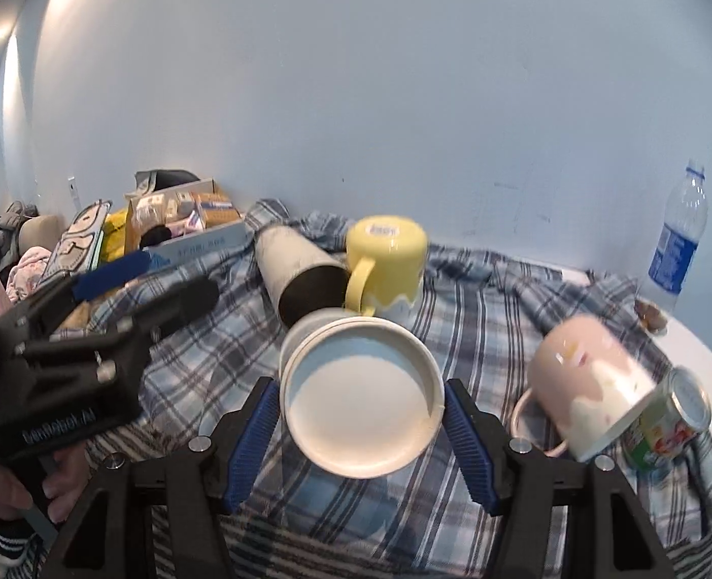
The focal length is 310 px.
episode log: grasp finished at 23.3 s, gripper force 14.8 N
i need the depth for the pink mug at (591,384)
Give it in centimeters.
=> Approximately 15.6 cm.
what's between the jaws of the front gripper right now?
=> a white cup
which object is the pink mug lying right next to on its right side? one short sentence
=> The pink mug is lying next to a metal can.
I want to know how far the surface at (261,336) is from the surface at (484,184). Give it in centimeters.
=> I'd say 36.9 cm.
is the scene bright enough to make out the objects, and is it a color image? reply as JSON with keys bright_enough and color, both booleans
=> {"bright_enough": true, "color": true}
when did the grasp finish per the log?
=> 23.3 s
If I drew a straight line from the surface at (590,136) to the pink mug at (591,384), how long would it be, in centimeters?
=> Around 36.9 cm.
